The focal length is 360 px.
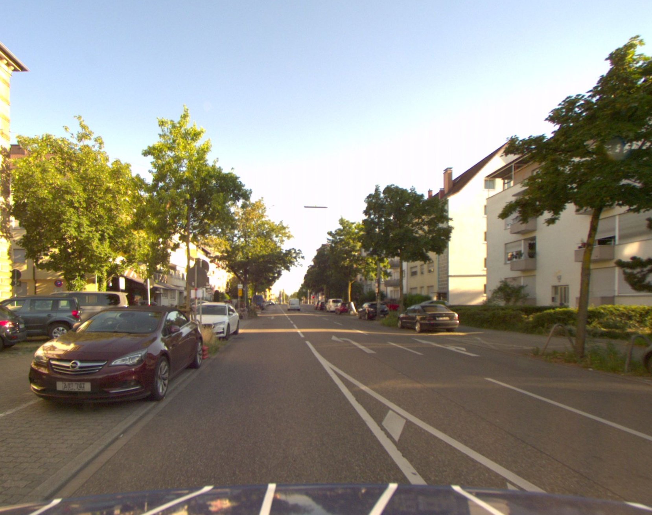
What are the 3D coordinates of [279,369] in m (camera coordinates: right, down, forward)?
(-1.17, 2.72, 8.34)

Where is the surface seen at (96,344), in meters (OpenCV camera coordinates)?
(-3.57, 1.32, 4.94)

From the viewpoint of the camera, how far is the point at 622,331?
16182 millimetres

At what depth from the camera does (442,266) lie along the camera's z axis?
136ft

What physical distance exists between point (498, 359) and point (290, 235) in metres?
26.7

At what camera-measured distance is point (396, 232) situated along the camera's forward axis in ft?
66.9

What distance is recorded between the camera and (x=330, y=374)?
773 centimetres

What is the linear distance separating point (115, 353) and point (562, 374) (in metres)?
9.59

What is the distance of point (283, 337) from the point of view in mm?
15192

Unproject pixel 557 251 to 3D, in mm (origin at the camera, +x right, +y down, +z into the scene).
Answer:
(14933, -142, 26649)

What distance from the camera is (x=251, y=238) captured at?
3546 cm

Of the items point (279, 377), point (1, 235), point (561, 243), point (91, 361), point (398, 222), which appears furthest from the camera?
point (561, 243)

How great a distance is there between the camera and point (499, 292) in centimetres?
2992

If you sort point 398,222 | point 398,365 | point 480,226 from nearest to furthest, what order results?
point 398,365 → point 398,222 → point 480,226

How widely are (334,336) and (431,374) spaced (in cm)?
778

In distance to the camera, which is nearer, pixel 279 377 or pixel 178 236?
pixel 279 377

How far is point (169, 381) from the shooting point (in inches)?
218

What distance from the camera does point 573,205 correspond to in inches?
435

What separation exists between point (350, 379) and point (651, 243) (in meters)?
20.6

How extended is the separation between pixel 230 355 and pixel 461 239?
3437cm

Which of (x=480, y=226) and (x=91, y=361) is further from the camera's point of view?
(x=480, y=226)

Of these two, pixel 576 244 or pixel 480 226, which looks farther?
pixel 480 226

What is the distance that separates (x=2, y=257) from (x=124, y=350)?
15793 mm
